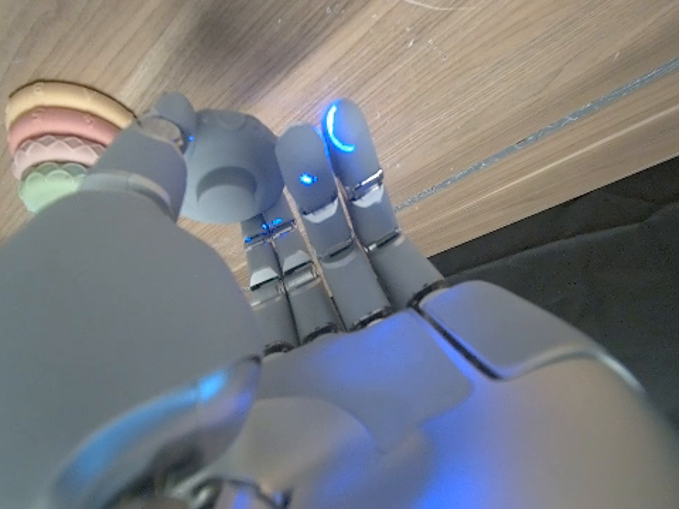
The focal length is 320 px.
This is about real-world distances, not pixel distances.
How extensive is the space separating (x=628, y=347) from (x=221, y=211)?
2.038 feet

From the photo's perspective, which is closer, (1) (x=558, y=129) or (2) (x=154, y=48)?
(2) (x=154, y=48)

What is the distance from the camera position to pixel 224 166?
0.423ft

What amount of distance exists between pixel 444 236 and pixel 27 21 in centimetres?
59.3

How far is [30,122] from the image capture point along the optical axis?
19.7cm

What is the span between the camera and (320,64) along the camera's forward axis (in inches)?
9.77

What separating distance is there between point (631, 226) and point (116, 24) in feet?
2.319

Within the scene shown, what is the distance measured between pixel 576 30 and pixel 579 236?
39.3cm

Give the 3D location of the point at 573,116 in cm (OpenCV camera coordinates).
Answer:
(26.2, -14.3, 38.4)

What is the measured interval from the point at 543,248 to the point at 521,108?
33.3cm

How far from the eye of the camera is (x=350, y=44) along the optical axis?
241 mm

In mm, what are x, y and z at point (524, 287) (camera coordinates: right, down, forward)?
(330, 56, 601)

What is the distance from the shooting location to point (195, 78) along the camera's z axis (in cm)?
23.2

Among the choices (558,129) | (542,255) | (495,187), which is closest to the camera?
(558,129)

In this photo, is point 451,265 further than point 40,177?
Yes

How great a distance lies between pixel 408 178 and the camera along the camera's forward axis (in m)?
0.420

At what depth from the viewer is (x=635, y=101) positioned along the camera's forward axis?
0.385 meters

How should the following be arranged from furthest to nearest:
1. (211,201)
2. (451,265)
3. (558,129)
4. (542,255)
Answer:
(451,265), (542,255), (558,129), (211,201)

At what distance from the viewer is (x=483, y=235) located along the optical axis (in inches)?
25.95

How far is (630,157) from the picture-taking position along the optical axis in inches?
19.86

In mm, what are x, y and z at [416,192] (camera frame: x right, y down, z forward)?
(105, -78, 454)

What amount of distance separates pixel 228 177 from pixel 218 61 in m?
0.143

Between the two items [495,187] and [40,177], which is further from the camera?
[495,187]
